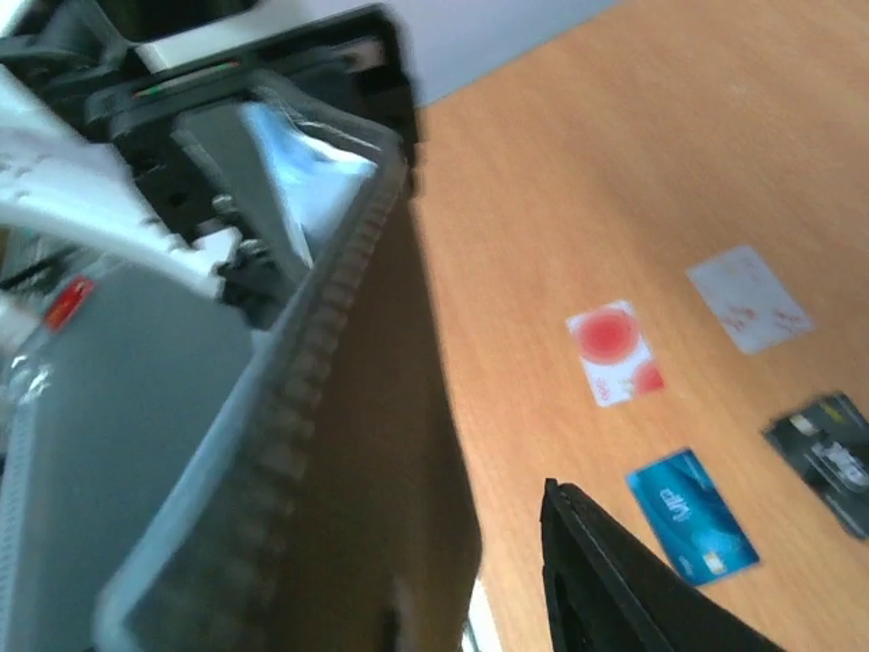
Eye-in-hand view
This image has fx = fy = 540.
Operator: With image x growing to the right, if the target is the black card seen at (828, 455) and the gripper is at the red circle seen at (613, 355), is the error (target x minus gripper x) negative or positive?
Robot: positive
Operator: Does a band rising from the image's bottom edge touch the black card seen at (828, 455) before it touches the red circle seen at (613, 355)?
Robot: yes
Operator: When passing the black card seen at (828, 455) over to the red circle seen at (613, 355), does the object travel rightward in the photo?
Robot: no
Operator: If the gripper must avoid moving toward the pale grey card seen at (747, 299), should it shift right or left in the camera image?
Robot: left
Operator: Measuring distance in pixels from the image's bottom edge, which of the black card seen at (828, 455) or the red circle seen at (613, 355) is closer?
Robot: the black card
